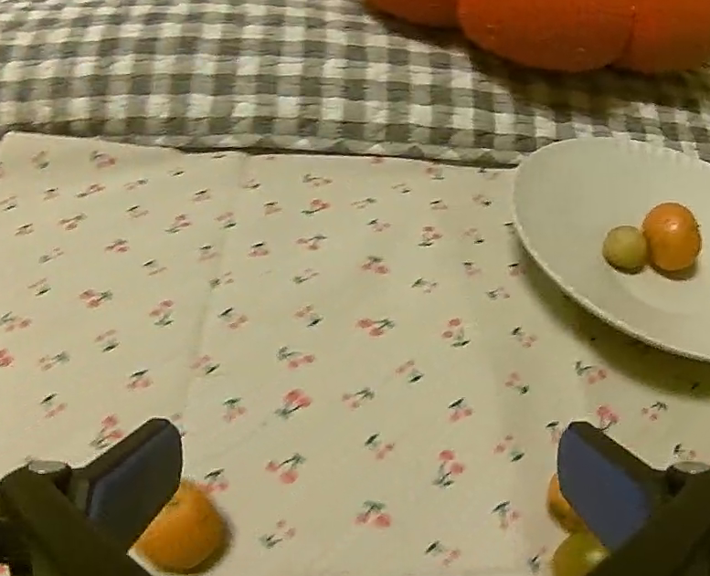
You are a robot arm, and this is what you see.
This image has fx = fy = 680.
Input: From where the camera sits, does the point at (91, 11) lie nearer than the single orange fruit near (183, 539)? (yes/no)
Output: no
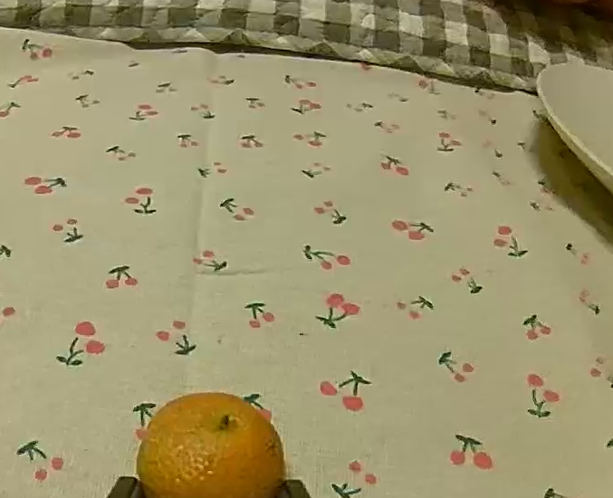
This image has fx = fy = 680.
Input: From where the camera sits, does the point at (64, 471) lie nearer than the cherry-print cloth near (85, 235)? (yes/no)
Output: yes
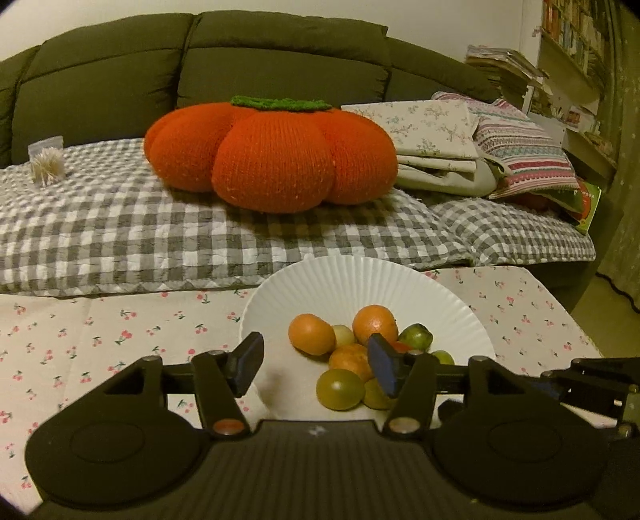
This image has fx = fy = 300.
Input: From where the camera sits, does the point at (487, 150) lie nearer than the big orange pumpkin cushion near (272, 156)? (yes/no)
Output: no
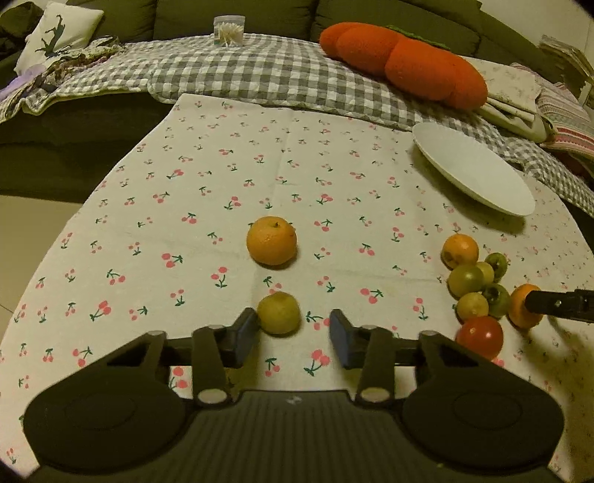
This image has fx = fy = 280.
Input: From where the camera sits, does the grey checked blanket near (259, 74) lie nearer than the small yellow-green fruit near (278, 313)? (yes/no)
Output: no
